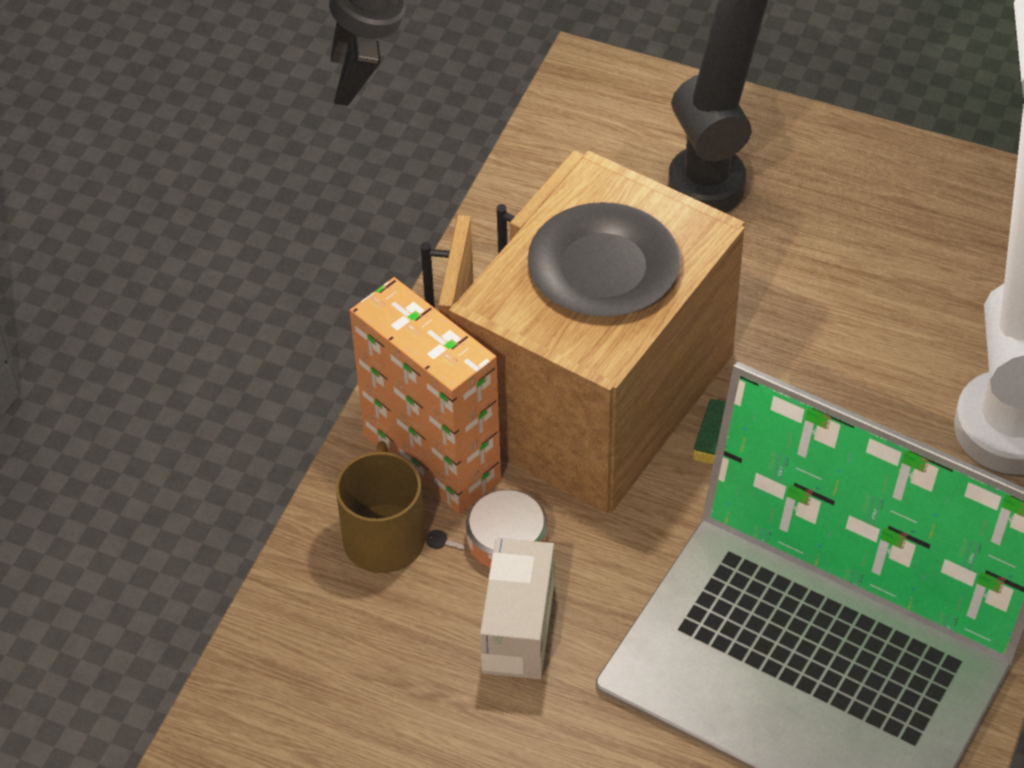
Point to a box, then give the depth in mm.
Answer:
(428,393), 2317 mm

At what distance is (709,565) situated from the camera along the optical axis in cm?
237.9

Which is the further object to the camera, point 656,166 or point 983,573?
point 656,166

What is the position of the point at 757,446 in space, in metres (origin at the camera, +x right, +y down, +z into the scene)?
(0.247, 0.063, 2.318)

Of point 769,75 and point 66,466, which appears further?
point 769,75

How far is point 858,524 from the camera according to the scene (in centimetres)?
230.4

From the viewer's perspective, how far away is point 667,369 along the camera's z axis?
2388 mm

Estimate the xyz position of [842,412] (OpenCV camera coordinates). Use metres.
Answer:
(0.321, 0.028, 2.238)

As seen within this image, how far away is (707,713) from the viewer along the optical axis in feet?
7.45

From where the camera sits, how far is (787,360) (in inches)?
100.83

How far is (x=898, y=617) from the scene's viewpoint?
2.34 metres

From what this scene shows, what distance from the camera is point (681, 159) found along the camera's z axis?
270.7cm

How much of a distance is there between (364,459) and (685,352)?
0.35 metres

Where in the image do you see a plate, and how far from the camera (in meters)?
[603, 259], 2.373 meters

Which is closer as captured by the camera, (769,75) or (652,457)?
(652,457)

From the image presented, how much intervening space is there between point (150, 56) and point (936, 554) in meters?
2.28

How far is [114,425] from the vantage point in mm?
3619

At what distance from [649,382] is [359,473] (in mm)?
315

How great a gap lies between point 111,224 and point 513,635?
1836 mm
